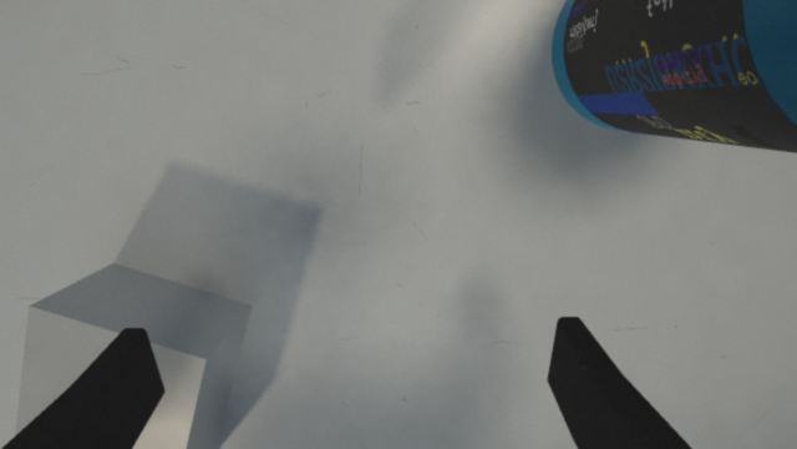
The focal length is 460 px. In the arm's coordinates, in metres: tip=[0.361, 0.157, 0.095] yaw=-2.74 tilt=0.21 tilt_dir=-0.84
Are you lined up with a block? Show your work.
Block: pixel (177, 334)
Where the gripper would land: (379, 264)
Error right in the picture ≈ -0.070 m
Error up in the picture ≈ -0.014 m
Picture right, in the arm's axes = (cos(yaw), sin(yaw)) = (cos(-2.74), sin(-2.74)) = (-0.920, -0.391)
Picture up, in the arm's axes = (-sin(yaw), cos(yaw)) = (0.391, -0.920)
Move = error right × picture right + error up × picture up = -0.070 × (-0.920, -0.391) + (-0.014) × (0.391, -0.920) = (0.059, 0.040) m
New position = tip + move = (0.361, 0.157) + (0.059, 0.040) = (0.420, 0.197) m
Length of the move = √(0.059² + 0.040²) = 0.071 m
Lined up (within 0.02 m)? 0.071 ≥ 0.02, so no
